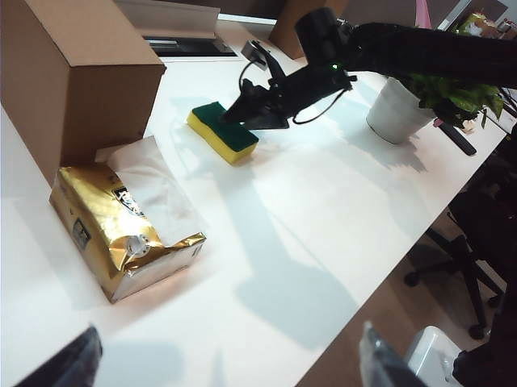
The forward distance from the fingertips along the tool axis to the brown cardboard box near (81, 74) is 10.0 inches.
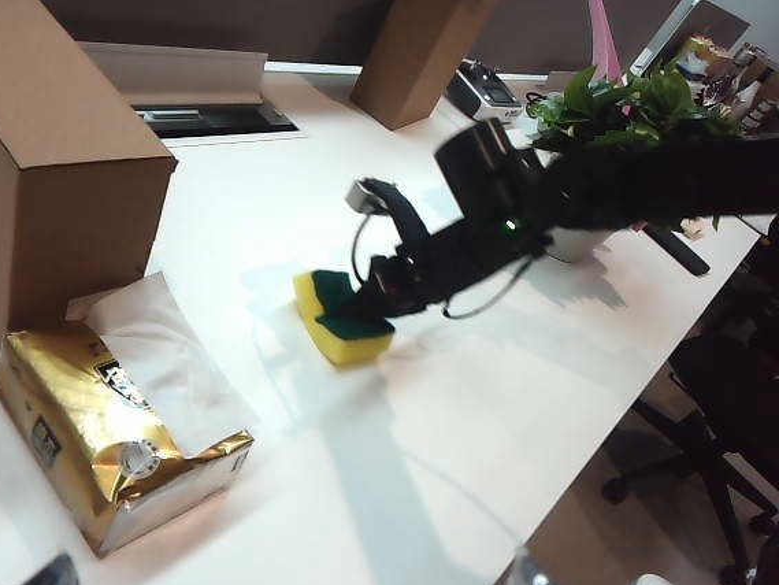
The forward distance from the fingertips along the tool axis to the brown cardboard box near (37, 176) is 9.8 inches.
